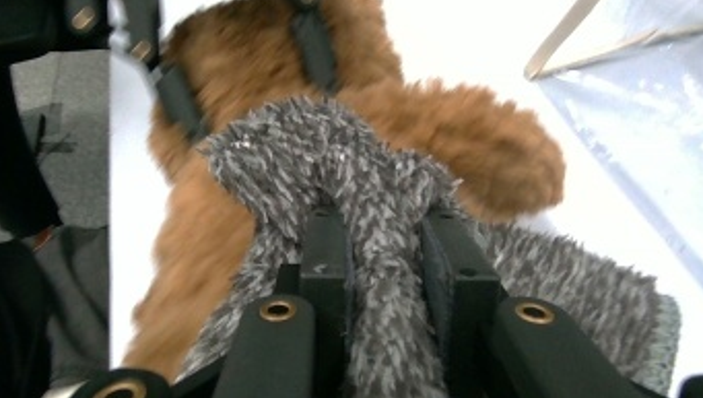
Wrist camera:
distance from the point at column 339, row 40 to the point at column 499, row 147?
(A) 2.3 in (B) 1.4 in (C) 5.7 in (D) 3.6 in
D

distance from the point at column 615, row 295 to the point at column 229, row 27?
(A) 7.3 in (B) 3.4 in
A

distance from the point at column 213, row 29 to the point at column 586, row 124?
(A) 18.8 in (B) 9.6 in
B

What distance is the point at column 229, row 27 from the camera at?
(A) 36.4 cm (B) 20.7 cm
B

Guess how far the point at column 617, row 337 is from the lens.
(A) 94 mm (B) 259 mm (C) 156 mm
A

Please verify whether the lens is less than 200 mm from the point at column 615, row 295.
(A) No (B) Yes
B

